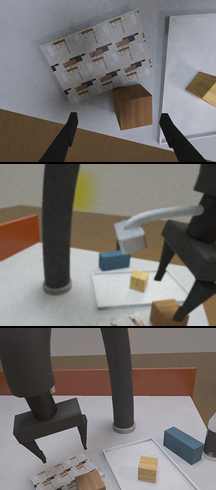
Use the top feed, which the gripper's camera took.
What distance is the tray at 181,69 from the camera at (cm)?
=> 27.0 centimetres.
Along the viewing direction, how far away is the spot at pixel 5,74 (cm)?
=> Looks like 23.2 centimetres.
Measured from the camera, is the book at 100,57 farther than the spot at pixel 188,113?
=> No
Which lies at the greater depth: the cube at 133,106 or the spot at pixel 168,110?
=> I think the spot at pixel 168,110.
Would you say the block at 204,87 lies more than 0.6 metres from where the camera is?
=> No
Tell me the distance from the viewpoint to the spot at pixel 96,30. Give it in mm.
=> It's about 217 millimetres away.
